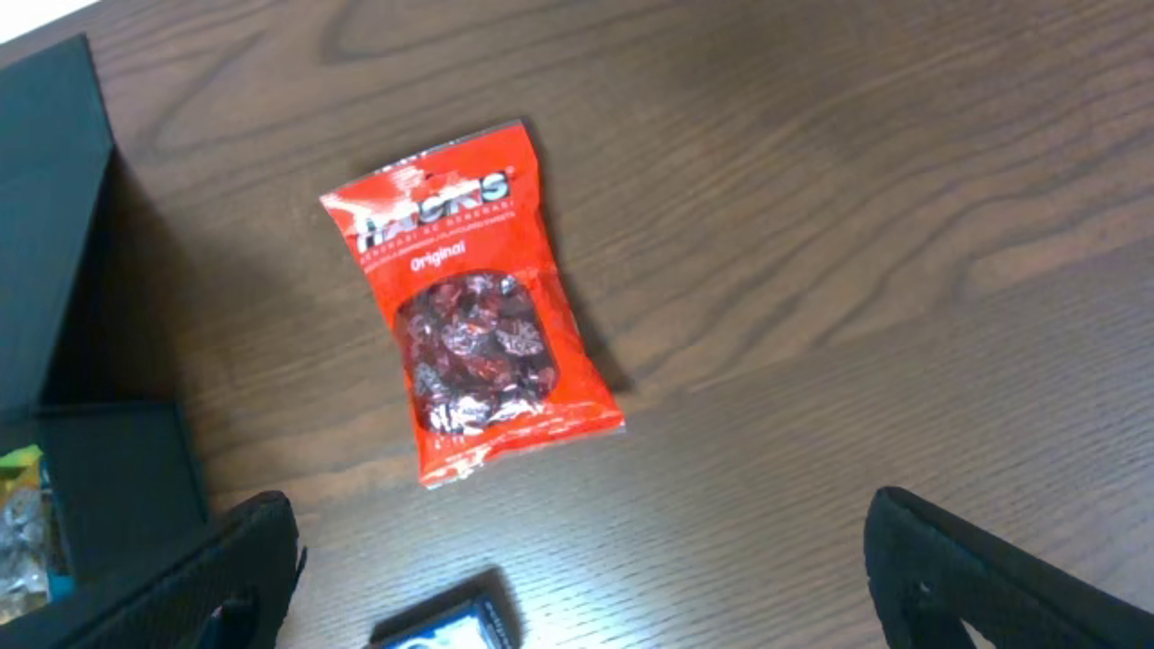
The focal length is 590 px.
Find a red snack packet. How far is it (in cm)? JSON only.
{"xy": [439, 217], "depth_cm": 30.6}
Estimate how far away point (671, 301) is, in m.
0.311
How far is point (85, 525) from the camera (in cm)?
26.7
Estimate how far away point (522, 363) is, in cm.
28.9
